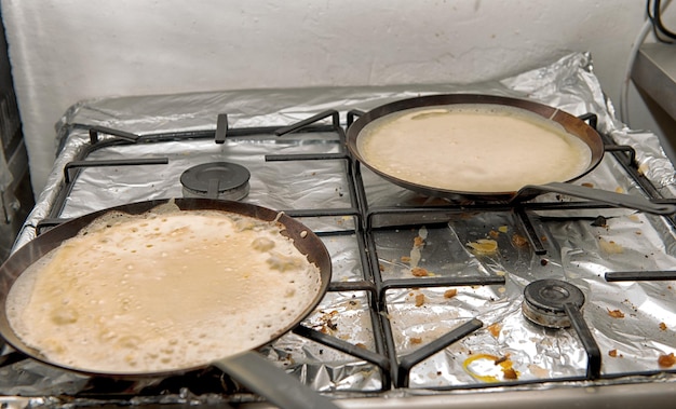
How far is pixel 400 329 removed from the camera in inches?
32.6

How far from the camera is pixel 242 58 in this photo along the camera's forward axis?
4.60 ft

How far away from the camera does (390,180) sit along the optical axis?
3.25ft

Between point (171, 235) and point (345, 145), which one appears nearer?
point (171, 235)

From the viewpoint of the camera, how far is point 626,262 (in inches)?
37.8

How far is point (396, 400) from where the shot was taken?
716 millimetres

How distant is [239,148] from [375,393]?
2.15 ft

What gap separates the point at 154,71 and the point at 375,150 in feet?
1.77

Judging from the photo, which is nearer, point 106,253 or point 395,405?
point 395,405

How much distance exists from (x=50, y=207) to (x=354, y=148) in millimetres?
472

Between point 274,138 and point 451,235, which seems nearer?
point 451,235

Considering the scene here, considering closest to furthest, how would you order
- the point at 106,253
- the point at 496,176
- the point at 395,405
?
the point at 395,405, the point at 106,253, the point at 496,176

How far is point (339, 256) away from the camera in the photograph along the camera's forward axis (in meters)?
0.97

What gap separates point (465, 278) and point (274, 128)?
1.86 feet

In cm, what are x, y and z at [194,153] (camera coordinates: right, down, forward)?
(-26, -9, 125)

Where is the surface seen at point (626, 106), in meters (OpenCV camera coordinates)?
(0.61, -0.21, 1.48)

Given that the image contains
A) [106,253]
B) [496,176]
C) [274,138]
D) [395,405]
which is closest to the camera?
[395,405]

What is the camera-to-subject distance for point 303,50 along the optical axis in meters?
1.40

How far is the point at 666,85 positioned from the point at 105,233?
102 centimetres

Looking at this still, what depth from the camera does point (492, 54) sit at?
144 centimetres

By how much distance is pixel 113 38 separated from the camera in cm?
136

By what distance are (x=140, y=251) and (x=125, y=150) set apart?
1.42ft

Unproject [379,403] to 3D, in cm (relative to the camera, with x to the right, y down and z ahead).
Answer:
(4, 20, 71)
